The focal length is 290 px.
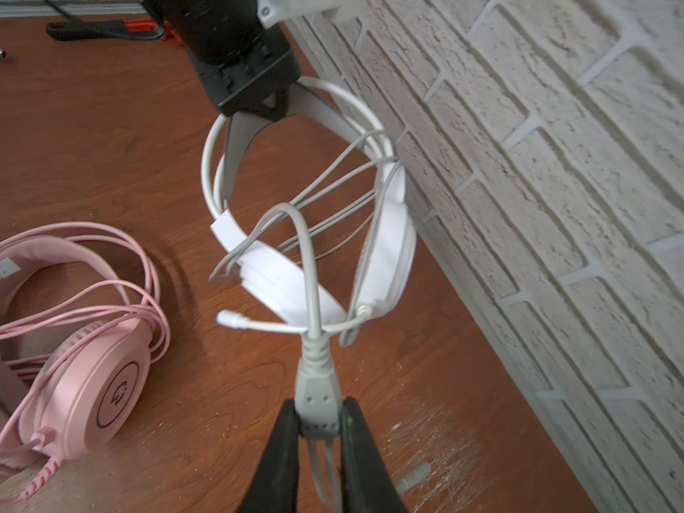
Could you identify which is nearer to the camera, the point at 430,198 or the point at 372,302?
the point at 372,302

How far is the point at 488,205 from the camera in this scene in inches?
17.41

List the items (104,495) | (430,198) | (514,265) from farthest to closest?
(430,198), (514,265), (104,495)

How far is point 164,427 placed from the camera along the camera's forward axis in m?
0.289

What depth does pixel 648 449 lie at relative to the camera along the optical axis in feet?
1.288

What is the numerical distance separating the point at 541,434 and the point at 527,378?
74 millimetres

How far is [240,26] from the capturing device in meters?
0.182

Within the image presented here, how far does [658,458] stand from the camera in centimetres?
38.7

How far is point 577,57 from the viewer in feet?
1.029

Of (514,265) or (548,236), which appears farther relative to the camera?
(514,265)

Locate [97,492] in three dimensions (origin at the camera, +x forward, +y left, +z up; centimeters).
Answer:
(25.4, 22.7, -20.6)

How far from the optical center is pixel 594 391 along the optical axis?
0.417m

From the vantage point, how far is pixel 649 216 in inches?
12.48

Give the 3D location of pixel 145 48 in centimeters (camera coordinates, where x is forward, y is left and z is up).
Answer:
(46.1, 33.7, 33.5)

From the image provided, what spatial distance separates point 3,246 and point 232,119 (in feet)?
0.871

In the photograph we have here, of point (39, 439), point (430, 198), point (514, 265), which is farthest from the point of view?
point (430, 198)

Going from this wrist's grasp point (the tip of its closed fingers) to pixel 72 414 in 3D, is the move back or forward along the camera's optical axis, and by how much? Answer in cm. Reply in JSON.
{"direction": "forward", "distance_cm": 10.3}

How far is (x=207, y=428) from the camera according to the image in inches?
11.89

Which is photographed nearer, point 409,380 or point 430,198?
point 409,380

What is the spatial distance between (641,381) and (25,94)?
870mm

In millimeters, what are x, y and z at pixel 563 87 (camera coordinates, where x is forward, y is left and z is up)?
(330, -239, 172)

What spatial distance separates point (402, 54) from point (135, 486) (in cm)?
62.2

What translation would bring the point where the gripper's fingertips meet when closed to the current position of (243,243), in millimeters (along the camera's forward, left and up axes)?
(117, 66, 58)

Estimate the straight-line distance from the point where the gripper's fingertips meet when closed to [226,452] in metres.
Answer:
0.277

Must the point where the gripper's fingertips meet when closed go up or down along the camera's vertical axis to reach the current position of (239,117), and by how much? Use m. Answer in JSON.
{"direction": "up", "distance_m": 0.166}

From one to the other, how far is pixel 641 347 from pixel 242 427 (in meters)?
0.460

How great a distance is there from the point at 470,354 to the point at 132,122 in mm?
602
